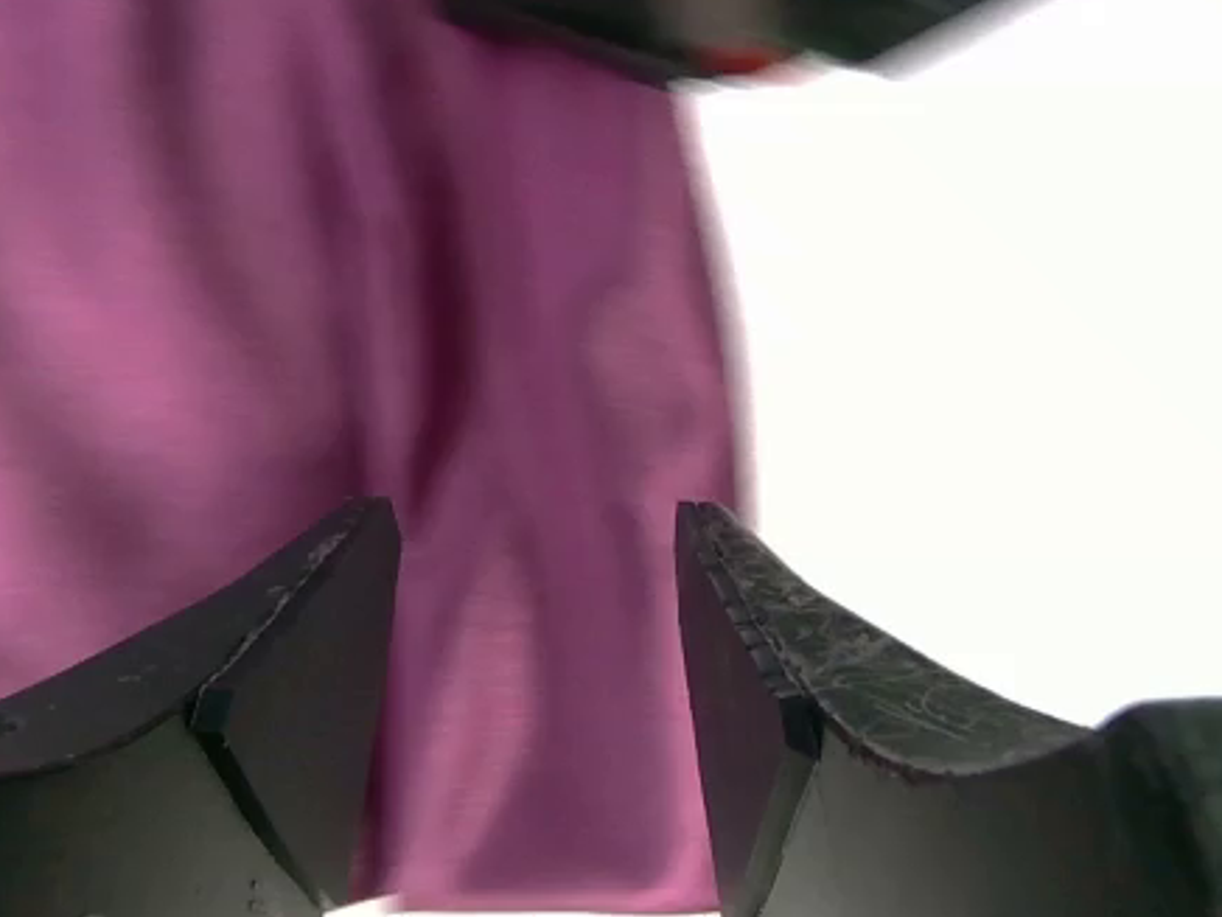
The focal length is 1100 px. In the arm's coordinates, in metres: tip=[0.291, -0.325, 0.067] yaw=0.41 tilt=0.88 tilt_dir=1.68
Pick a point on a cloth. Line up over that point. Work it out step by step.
Cloth: at (113, 236)
Spot straight below the gripper: (444, 471)
Offset right in the picture ≈ -0.054 m
Offset up in the picture ≈ 0.041 m
Picture right, in the arm's axes = (cos(yaw), sin(yaw)) = (cos(0.41), sin(0.41)) = (0.917, 0.399)
Picture up, in the arm's axes = (-sin(yaw), cos(yaw)) = (-0.399, 0.917)
Move = offset right · picture right + offset up · picture up = -0.054 · (0.917, 0.399) + 0.041 · (-0.399, 0.917) = (-0.066, 0.016) m
Target = tip + move = (0.291, -0.325) + (-0.066, 0.016) = (0.225, -0.309) m
Distance to move = √((-0.066)² + 0.016²) = 0.068 m
Lined up already (within 0.02 m)? 0.068 ≥ 0.02, so no
